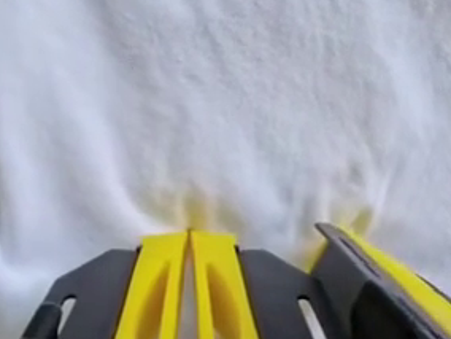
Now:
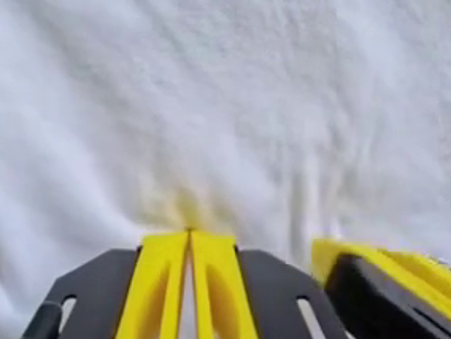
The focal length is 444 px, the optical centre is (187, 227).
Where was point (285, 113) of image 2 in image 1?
[307, 135]
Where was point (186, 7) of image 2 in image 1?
[231, 12]
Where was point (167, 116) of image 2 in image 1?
[192, 111]
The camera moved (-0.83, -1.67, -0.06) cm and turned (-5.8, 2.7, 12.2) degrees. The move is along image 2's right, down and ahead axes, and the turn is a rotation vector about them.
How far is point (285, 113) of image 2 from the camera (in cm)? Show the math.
Same point in image 1: (307, 135)
Lens distortion: small
Without the rotation = (307, 135) rotated by (5.8, -2.7, -12.2) degrees = (261, 67)
Disparity in y = 67 - 113 = -46 px
Pixels from centre = 67 - 227 = -160 px
Depth = (focal length * move down - pixels from centre * move ahead) / disparity = (444 * (-1.67) - (-160) * (-0.06)) / (-46) = (-741.48 - 9.6) / (-46) = -751.08 / (-46) = 16.3 cm
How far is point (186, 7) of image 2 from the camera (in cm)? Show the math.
Same point in image 1: (231, 12)
Lens distortion: too large to triangulate
Depth by eye ≈ 13.2 cm
